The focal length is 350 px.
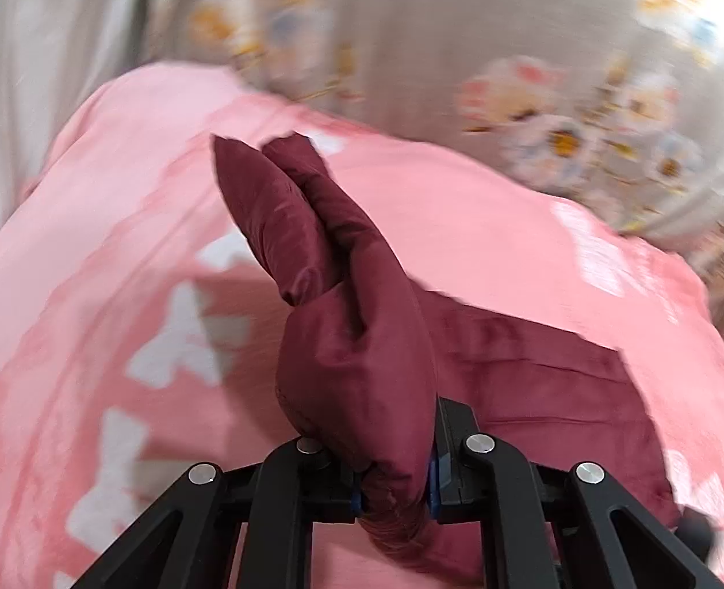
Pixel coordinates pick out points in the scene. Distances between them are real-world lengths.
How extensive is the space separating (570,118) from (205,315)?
72.7 centimetres

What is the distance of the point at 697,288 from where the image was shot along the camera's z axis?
680mm

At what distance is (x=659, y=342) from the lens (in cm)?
48.7

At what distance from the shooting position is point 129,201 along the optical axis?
1.258ft

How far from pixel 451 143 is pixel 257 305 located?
0.55m

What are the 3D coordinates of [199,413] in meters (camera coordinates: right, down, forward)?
(-0.130, 0.093, 0.249)

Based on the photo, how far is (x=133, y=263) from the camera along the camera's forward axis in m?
0.33

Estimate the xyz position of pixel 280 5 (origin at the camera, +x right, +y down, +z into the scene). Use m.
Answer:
(-0.163, -0.512, 0.469)

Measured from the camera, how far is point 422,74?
1.806 feet

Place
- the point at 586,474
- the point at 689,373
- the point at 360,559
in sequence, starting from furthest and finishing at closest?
the point at 689,373
the point at 360,559
the point at 586,474

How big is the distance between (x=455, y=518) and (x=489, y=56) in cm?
66.3

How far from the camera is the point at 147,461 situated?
0.21 meters

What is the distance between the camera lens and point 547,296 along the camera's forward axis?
48.7cm

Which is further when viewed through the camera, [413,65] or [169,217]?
[413,65]

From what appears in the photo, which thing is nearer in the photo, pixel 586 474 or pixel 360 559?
pixel 586 474

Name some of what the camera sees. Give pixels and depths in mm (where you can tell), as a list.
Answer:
- pink blanket (81,333)
- grey floral bedsheet (513,16): 421 mm

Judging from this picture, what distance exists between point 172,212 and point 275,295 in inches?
7.52

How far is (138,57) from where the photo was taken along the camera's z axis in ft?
1.53
